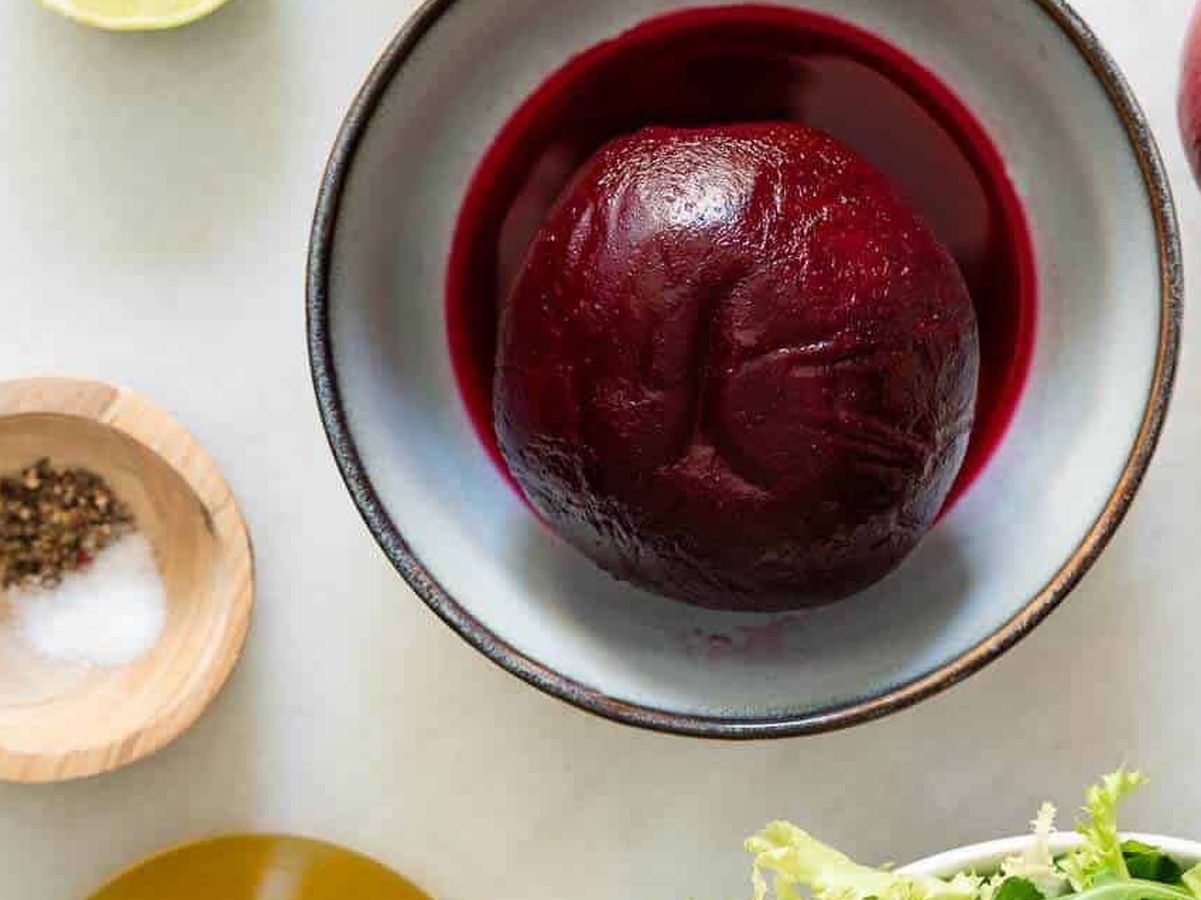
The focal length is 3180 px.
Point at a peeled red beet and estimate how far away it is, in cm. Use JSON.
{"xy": [735, 366], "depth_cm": 51.8}
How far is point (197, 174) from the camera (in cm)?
59.2
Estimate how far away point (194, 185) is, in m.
0.592
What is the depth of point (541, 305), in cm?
53.0
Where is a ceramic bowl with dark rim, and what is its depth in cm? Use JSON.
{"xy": [904, 20], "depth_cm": 56.4}
